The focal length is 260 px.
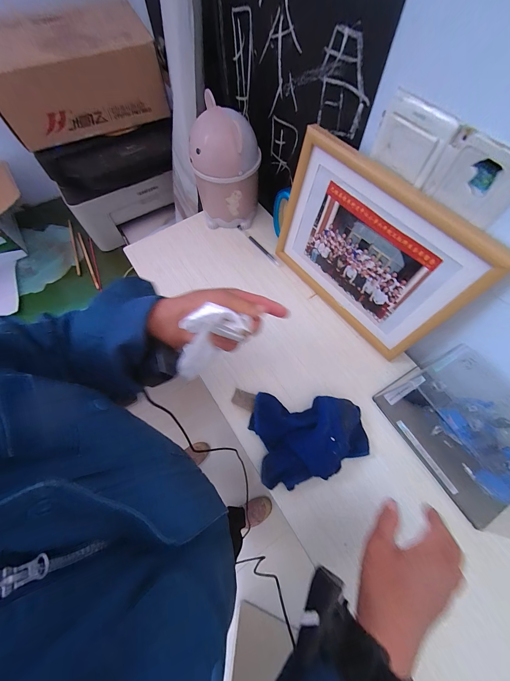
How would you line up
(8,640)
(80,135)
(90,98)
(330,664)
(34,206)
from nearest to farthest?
(8,640)
(330,664)
(90,98)
(80,135)
(34,206)

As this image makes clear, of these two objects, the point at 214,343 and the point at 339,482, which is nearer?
the point at 214,343

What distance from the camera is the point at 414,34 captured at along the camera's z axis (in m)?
0.283

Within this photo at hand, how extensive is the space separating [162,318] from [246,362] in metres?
0.205

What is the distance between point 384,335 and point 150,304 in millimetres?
377

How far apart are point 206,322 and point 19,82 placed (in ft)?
1.926

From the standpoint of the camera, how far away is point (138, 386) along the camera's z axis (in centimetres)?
33.4

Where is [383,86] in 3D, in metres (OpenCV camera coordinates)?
(0.153, -0.301, 0.309)

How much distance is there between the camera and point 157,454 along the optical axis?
26.9 centimetres

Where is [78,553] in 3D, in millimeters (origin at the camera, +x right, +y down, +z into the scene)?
(-115, 139, 170)

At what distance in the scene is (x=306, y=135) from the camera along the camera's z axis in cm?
37.6

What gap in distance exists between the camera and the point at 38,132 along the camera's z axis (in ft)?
1.830

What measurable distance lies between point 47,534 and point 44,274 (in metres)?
0.822

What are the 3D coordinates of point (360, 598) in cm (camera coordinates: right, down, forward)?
(9.4, 23.0, 23.2)

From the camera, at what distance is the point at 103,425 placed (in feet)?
0.765

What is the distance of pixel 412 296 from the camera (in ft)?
1.241

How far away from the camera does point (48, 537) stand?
0.474 feet

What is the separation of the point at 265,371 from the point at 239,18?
58.5 cm

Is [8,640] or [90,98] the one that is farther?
[90,98]

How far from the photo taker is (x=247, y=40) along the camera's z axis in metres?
0.451

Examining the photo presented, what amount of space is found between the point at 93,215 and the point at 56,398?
0.660 m

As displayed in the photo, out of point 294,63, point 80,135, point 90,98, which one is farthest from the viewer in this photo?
point 80,135

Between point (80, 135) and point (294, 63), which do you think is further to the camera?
point (80, 135)
